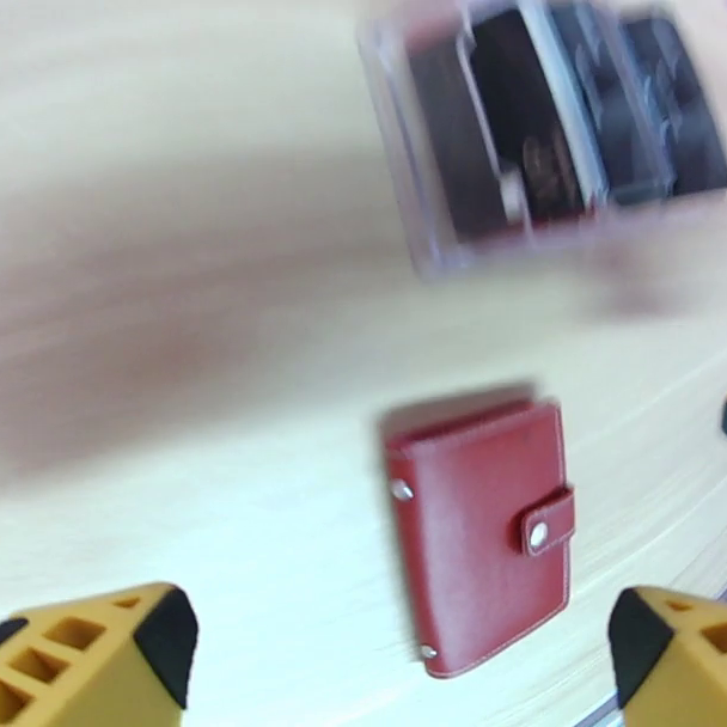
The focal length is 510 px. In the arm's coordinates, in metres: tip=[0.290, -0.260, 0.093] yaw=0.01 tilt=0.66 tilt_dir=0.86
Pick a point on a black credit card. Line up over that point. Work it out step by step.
Black credit card: pixel (521, 115)
Spot straight below the gripper: (287, 514)
Gap right in the image: about 0.062 m
Gap up in the image: about 0.134 m
Image right, in the arm's axes = (cos(yaw), sin(yaw)) = (cos(0.01), sin(0.01)) = (1.000, 0.010)
Image up, in the arm's axes = (-sin(yaw), cos(yaw)) = (-0.010, 1.000)
Move = gap right * image right + gap up * image up = 0.062 * (1.000, 0.010) + 0.134 * (-0.010, 1.000) = (0.061, 0.135) m
Target = tip + move = (0.290, -0.260) + (0.061, 0.135) = (0.351, -0.125) m
Distance to move = sqrt(0.061^2 + 0.135^2) = 0.148 m
Already lined up (within 0.02 m)? 0.148 >= 0.02, so no
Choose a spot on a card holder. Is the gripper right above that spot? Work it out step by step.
Card holder: pixel (482, 493)
Spot straight below the gripper: (287, 514)
Gap right in the image: about 0.070 m
Gap up in the image: about 0.004 m
Image right, in the arm's axes = (cos(yaw), sin(yaw)) = (cos(0.01), sin(0.01)) = (1.000, 0.010)
Image up, in the arm's axes = (-sin(yaw), cos(yaw)) = (-0.010, 1.000)
Move = gap right * image right + gap up * image up = 0.070 * (1.000, 0.010) + 0.004 * (-0.010, 1.000) = (0.070, 0.005) m
Target = tip + move = (0.290, -0.260) + (0.070, 0.005) = (0.360, -0.255) m
Distance to move = sqrt(0.070^2 + 0.005^2) = 0.070 m
Lined up (within 0.02 m)? 0.070 >= 0.02, so no
